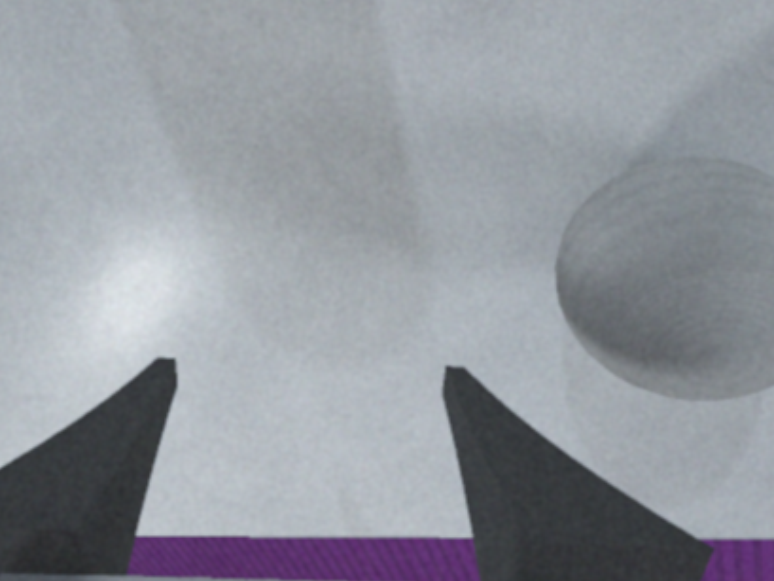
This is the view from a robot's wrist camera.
Operator: The ball, left or right of the fingertips, and how much?
(a) right 76 millimetres
(b) left 76 millimetres
Robot: a
Operator: How far across, left or right, is the spot at <267, 479> from the jaws?
(a) right 22 millimetres
(b) left 22 millimetres
Robot: b
Operator: hey which is nearer the gripper tips, the spot at <686, 106> or the spot at <638, 464>?
(a) the spot at <638, 464>
(b) the spot at <686, 106>
Robot: b
Operator: Could you estimate how far the spot at <267, 479> is from the camera?
(a) 280 millimetres
(b) 493 millimetres
(c) 867 millimetres
(d) 1527 millimetres
Robot: a
Operator: Give the vertical distance between the gripper's pointing direction and the ball in the hand-mounted camera view.
(a) up 38 millimetres
(b) down 38 millimetres
Robot: a
